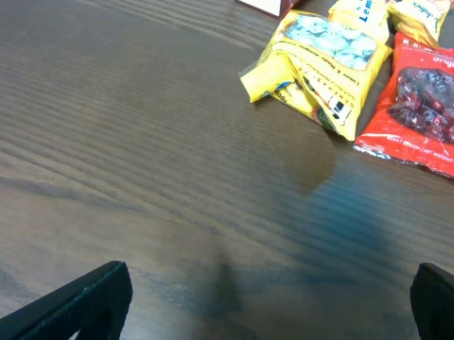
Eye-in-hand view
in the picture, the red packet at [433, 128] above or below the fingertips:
above
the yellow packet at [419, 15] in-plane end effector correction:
148 millimeters right, 77 millimeters up
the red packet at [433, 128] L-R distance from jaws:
123 millimeters right
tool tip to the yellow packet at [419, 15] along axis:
265 millimeters
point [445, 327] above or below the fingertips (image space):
below
